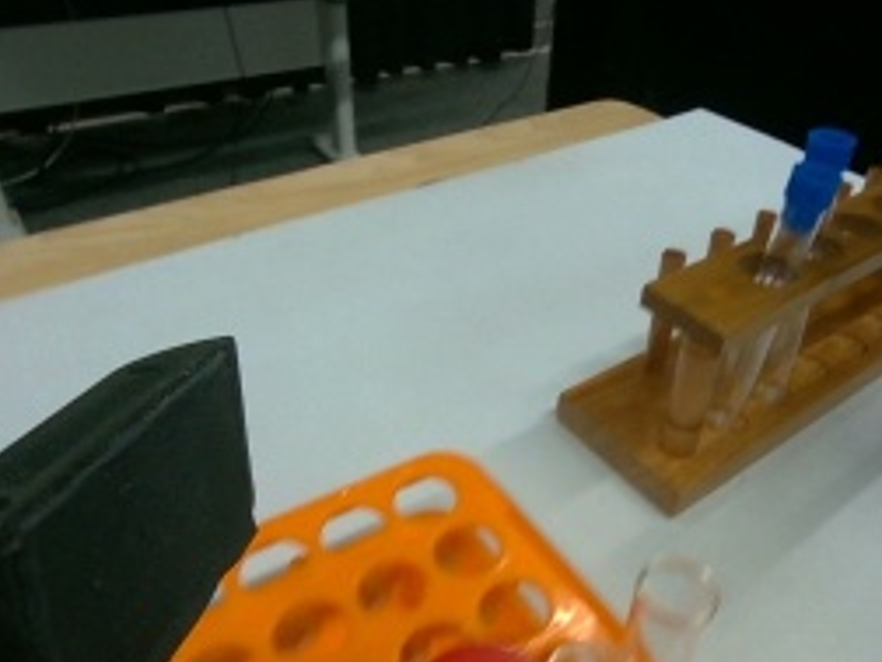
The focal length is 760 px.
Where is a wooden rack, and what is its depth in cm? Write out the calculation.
Pixel: (638, 411)
Edges: (711, 236), (828, 407)
Apparent span = sqrt((828 - 711)**2 + (407 - 236)**2) = 207 px
Physical span ~ 9.0 cm
Depth = focal length * physical span / apparent span = 760 * 9.0 / 207 = 33.0 cm
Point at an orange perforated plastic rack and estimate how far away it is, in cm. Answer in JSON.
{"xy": [404, 569], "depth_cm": 20.2}
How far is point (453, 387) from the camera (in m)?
0.334
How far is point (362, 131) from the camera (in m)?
2.105
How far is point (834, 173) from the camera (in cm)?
25.2
